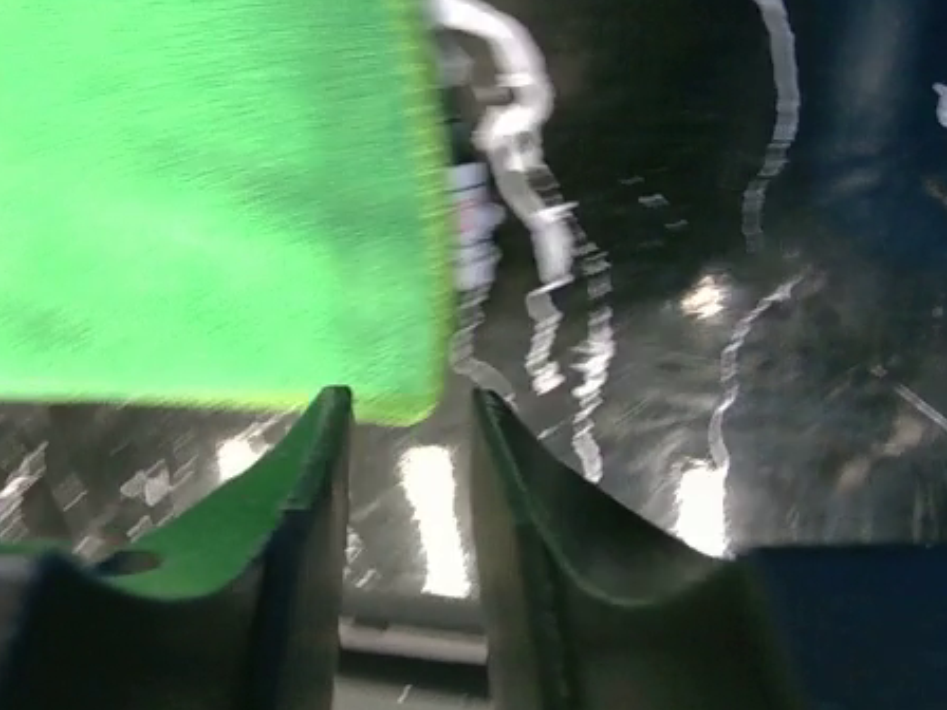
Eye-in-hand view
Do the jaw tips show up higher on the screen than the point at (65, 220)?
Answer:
No.
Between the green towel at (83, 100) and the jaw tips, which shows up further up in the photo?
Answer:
The green towel at (83, 100) is further up in the photo.
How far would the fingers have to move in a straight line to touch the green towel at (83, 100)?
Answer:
9.6 centimeters from the fingertips.
